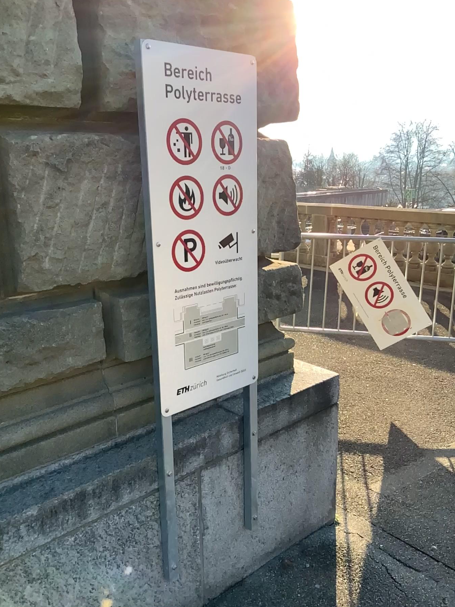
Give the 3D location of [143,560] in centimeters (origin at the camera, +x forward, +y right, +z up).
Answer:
(183, -28, -86)

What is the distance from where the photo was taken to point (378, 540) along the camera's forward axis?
2420mm

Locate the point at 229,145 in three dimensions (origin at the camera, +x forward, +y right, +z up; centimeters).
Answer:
(170, 1, 50)

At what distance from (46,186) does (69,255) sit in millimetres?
205

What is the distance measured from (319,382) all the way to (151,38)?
148 cm

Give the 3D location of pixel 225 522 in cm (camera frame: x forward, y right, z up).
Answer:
(205, -1, -82)

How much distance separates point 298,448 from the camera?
2.26 metres

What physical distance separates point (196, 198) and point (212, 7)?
0.67 m

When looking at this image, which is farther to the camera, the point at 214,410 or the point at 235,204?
the point at 214,410

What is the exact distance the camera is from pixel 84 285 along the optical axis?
1.66 metres

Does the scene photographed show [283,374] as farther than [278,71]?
Yes

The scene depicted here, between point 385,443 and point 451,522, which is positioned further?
point 385,443

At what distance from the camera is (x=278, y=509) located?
7.42 feet

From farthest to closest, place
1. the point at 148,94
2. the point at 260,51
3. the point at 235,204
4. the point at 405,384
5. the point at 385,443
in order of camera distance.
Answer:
the point at 405,384, the point at 385,443, the point at 260,51, the point at 235,204, the point at 148,94

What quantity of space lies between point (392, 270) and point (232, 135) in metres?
2.95

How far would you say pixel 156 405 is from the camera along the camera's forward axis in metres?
1.72

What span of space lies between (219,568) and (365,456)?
1.37m

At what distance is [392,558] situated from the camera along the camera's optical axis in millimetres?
2314

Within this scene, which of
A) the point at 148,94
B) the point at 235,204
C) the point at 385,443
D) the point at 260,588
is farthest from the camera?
the point at 385,443

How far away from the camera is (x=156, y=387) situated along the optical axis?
170 centimetres

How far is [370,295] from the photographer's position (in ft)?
14.4

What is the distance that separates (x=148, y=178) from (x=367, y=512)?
1.96m

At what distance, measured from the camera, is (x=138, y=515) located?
182 cm
